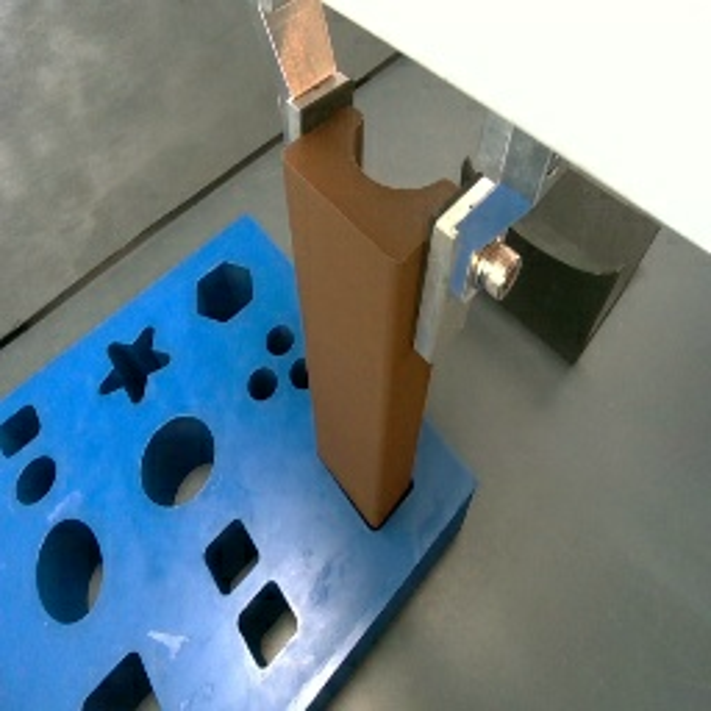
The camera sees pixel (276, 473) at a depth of 24.4 cm.
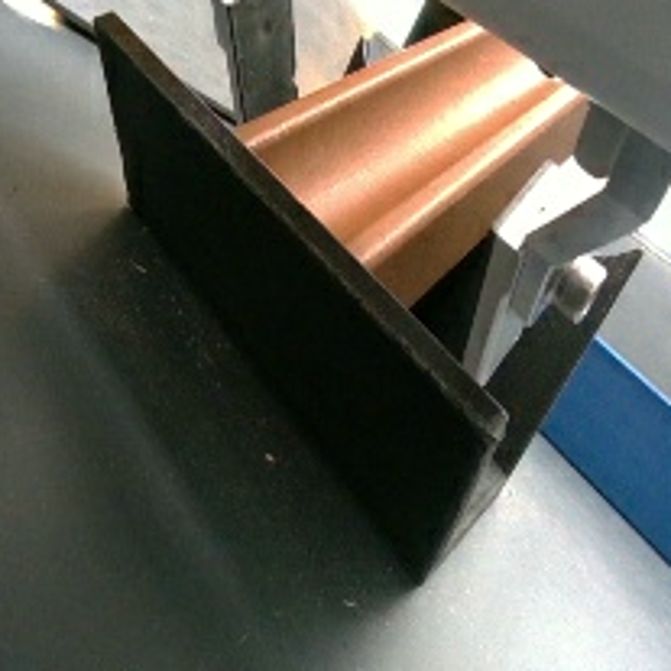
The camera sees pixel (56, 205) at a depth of 12.9 cm.
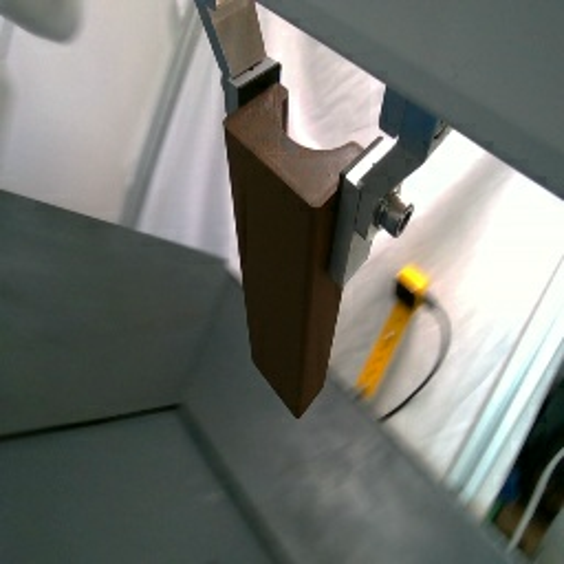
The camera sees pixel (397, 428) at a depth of 59.8 cm.
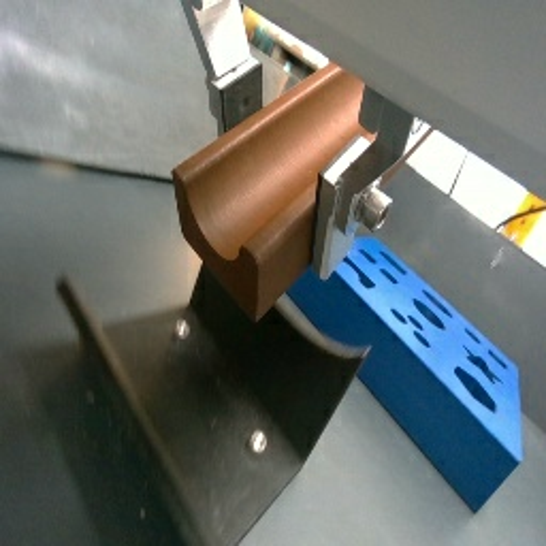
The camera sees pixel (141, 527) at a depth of 14.3 cm.
